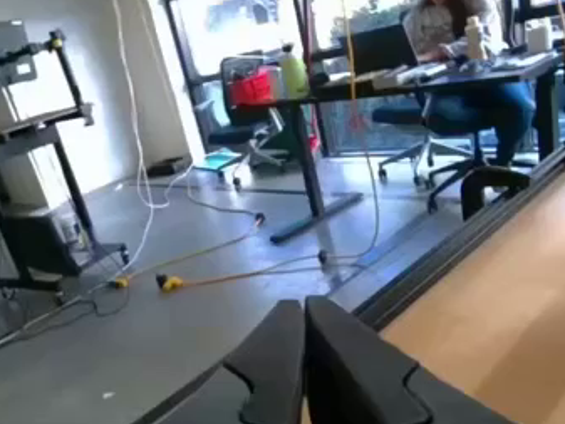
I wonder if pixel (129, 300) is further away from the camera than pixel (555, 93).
yes

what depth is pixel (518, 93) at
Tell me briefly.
The camera depth at pixel (518, 93) is 223 cm.

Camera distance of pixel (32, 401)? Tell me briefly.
Along the camera's viewing axis, pixel (32, 401) is 202 cm out.

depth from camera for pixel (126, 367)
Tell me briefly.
The range from the camera to pixel (126, 367) is 210 cm.

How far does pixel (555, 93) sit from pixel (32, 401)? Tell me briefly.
The 3D distance between pixel (32, 401) and pixel (555, 93) comes to 238 cm.

